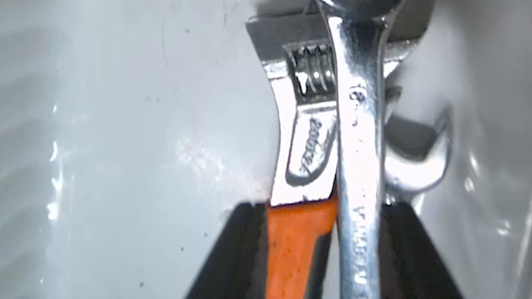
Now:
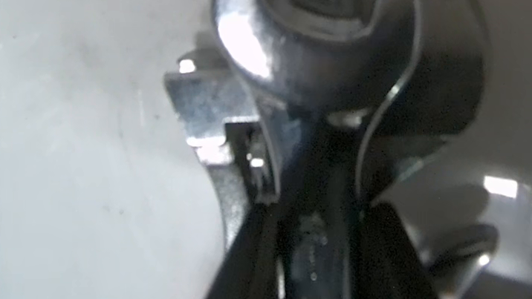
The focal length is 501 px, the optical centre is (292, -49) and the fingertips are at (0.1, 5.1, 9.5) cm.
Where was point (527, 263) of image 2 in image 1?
[427, 110]
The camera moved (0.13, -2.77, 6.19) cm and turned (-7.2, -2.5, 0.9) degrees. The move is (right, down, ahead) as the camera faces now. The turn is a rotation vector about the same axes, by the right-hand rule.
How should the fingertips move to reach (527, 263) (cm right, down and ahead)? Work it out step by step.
In image 1: (427, 110)
Lens distortion: small
Corrected for the turn = (427, 110) rotated by (7.2, 2.5, -0.9) degrees = (448, 42)
Shift in y = 42 - 263 = -221 px
Pixels from centre = 42 - (-49) = 91 px
Depth = (focal length * move down - pixels from centre * move ahead) / shift = (501 * (-2.77) - 91 * 6.19) / (-221) = (-1387.77 - 563.29) / (-221) = -1951.06 / (-221) = 8.8 cm
Right of the camera: about 4.1 cm
Down from the camera: about 5.1 cm
Offset = (right, down, depth) - fingertips = (4.1, 5.1, 8.8) - (0.1, 5.1, 9.5) = (4.0, 0.0, -0.7) cm
Between the fingers? maybe
